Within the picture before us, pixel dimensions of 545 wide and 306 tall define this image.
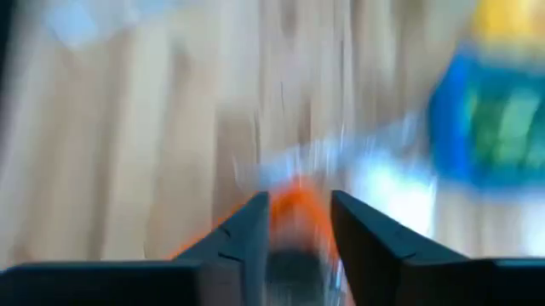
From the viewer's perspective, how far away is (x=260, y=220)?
0.258ft

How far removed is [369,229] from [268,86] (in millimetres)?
212

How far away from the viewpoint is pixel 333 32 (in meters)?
0.281

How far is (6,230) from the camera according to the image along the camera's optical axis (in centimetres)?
22.3

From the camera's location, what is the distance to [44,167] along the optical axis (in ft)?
0.769

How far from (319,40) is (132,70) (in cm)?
18.3

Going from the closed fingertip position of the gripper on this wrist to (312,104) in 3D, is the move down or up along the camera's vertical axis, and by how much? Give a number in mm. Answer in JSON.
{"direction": "up", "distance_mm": 65}

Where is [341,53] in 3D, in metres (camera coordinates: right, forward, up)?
(0.064, 0.277, 0.100)

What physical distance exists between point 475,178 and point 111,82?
34.3 centimetres

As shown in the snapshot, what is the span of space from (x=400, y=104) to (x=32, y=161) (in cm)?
33.8

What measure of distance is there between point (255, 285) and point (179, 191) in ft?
0.602

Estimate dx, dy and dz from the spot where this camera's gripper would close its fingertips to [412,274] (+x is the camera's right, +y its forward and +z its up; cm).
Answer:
(1.6, -5.5, -0.5)

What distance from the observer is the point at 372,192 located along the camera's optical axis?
25.1 centimetres

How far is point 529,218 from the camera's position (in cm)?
25.6

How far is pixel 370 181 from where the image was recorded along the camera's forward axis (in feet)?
0.828

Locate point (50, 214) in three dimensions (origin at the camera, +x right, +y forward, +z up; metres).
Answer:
(-0.189, 0.228, -0.051)

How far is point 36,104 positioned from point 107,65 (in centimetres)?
7.0

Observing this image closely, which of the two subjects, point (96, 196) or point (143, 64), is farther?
point (143, 64)

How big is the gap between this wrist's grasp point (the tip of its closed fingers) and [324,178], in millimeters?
144

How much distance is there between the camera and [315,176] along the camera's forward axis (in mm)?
249

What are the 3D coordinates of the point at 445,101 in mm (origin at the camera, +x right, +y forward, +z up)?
(148, 243, 46)

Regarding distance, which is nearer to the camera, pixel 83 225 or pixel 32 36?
pixel 83 225

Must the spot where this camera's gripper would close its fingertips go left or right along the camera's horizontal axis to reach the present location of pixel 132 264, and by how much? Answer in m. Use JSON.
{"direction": "left", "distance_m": 0.029}

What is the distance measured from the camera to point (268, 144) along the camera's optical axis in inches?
9.97
